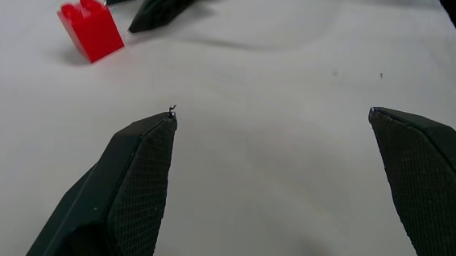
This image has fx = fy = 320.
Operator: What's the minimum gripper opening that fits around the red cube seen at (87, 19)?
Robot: 3.5 cm
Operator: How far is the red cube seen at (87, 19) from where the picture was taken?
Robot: That's 23.7 cm.
